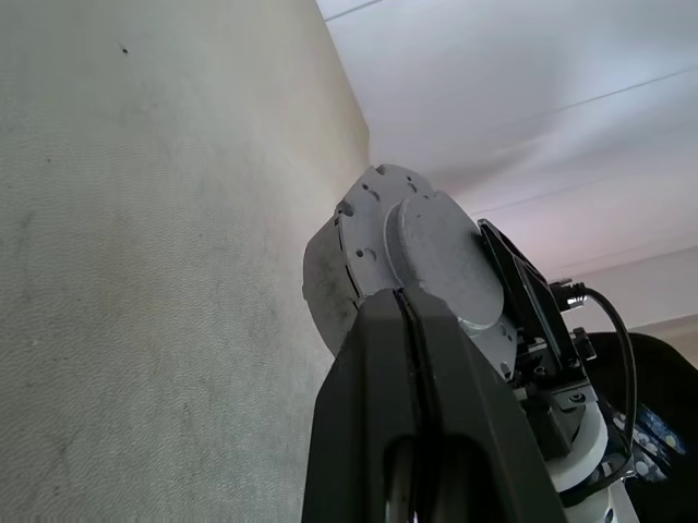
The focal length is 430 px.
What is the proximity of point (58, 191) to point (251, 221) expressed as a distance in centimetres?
13.5

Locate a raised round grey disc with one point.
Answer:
(442,255)

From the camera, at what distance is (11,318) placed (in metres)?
0.111

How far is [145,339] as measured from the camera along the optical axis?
0.504 feet

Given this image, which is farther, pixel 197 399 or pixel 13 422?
pixel 197 399

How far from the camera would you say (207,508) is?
158 millimetres

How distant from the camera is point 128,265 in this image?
156 millimetres

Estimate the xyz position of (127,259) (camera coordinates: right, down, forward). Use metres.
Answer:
(-0.083, -0.001, 0.156)

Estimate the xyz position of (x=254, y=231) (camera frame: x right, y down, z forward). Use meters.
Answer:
(-0.061, -0.020, 0.267)

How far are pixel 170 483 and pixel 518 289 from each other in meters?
0.144

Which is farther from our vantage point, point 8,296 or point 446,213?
point 446,213

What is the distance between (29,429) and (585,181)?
100.4 cm

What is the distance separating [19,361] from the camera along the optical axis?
0.357ft

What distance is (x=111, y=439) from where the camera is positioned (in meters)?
0.128

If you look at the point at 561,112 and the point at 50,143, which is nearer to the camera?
the point at 50,143

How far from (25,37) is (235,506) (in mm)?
188

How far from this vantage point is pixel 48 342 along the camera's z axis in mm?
118

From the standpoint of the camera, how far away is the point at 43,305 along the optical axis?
0.394 feet
